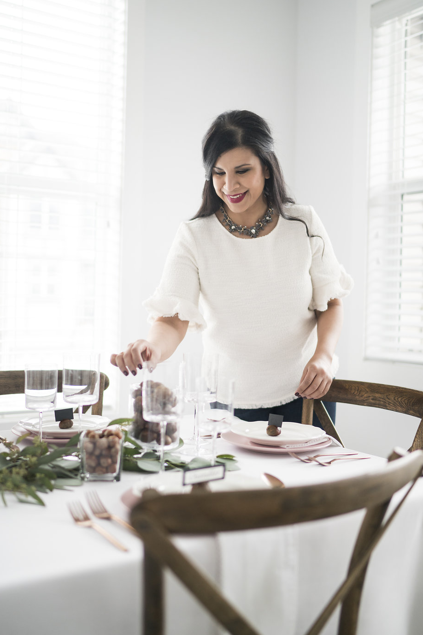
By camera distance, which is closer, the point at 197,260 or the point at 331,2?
the point at 197,260

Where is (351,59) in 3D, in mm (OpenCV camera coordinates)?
(713, -1315, 2736)

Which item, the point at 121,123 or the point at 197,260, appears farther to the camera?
the point at 121,123

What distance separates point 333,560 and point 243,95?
2.65 m

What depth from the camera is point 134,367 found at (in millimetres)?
1240

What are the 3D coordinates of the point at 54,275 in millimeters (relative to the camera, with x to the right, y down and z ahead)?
(-724, -195, 2487)

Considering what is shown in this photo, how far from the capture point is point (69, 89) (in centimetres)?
249

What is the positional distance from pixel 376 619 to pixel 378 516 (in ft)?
0.91

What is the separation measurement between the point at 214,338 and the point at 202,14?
76.2 inches

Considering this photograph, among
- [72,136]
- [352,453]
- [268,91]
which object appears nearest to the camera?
[352,453]

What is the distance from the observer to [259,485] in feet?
2.88

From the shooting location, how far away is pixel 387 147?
262 centimetres

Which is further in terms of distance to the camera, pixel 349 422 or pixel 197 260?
pixel 349 422

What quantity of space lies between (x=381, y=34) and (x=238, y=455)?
232 cm

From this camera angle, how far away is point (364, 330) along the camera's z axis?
267 cm

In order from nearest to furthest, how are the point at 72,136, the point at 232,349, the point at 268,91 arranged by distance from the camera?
1. the point at 232,349
2. the point at 72,136
3. the point at 268,91

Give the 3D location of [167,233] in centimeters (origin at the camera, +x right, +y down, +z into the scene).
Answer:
(-22, -42, 270)

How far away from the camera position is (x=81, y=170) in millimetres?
2504

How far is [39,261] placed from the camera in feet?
8.04

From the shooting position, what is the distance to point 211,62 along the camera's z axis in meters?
2.81

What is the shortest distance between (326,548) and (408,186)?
210 centimetres

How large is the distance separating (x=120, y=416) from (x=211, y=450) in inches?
61.0

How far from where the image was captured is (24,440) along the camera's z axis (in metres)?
1.21
